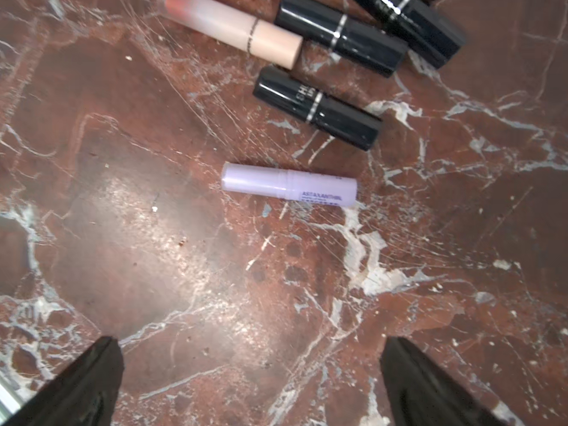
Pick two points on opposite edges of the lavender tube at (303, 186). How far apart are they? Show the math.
True size ≈ 8.2 cm
Opposite edges: (221, 175), (356, 194)
Size in pixels = √((356 - 221)² + (194 - 175)²) = 136 px
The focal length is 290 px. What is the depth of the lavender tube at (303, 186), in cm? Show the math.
Depth = focal length × true size / size in pixels = 290 × 8.2 / 136 = 17.5 cm
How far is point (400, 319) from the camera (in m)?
0.186
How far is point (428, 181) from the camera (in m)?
0.180
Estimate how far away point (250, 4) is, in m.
0.187
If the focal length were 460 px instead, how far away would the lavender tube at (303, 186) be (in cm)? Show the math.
Depth = focal length × true size / size in pixels = 460 × 8.2 / 136 = 27.7 cm
